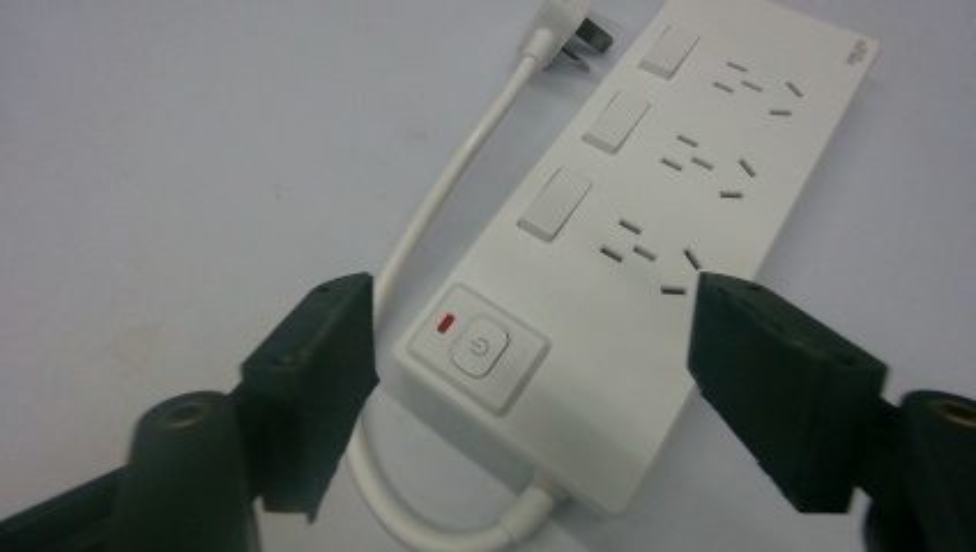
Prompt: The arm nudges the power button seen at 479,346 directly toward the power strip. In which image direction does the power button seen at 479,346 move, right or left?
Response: right

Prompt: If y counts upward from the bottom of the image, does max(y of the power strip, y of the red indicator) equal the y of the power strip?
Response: yes

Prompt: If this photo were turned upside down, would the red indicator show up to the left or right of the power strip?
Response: right

